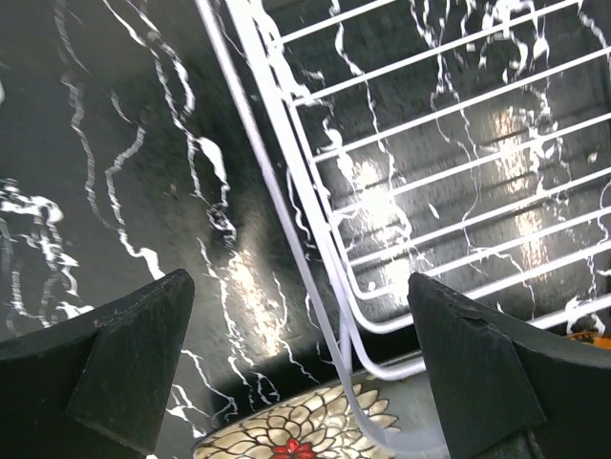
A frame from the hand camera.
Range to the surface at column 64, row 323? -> 9.0 centimeters.
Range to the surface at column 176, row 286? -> 12.9 centimeters.
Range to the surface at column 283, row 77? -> 20.4 centimeters.
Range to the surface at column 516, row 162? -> 22.1 centimeters.
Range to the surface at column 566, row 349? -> 7.5 centimeters.
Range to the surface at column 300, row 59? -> 20.2 centimeters.
